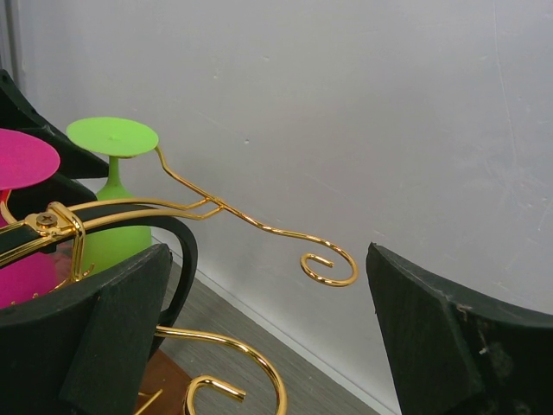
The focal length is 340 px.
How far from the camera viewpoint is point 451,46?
29.4cm

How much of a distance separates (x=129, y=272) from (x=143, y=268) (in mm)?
12

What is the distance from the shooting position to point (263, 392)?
0.42 meters

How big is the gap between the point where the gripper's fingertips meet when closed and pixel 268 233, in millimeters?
319

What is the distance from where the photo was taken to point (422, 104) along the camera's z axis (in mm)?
321

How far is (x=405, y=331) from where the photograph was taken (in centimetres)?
10.6

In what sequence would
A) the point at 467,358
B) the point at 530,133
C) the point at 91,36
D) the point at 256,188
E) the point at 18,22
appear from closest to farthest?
the point at 467,358 < the point at 530,133 < the point at 256,188 < the point at 91,36 < the point at 18,22

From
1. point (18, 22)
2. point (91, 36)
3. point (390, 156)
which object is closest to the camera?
point (390, 156)

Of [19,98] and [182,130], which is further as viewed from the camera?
[182,130]

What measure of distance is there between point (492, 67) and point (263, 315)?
423 millimetres

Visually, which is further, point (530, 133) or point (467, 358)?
point (530, 133)

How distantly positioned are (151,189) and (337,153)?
321mm

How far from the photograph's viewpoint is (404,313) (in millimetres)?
107

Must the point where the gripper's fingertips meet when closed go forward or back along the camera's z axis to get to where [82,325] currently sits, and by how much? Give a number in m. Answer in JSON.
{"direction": "back", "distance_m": 0.068}

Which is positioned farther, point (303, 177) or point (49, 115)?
point (49, 115)

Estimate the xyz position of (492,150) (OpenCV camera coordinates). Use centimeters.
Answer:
(20.0, -5.6, 30.6)

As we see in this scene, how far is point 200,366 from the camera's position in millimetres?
420

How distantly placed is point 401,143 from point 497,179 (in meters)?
0.09

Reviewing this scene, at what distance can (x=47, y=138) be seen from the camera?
0.30 metres

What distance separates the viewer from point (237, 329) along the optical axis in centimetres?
48.0

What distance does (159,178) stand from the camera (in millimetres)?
535

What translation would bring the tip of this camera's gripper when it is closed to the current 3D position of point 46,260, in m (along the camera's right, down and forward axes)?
(-0.184, 0.023, 0.128)

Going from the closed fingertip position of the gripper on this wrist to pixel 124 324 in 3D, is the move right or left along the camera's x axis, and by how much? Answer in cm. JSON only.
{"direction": "left", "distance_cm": 4.4}

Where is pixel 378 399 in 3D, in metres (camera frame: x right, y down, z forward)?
(0.148, 0.261, 0.466)

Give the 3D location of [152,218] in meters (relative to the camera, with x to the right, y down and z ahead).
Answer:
(-0.073, 0.004, 0.207)

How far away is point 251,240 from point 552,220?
0.34m

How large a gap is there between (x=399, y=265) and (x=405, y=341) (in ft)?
0.08
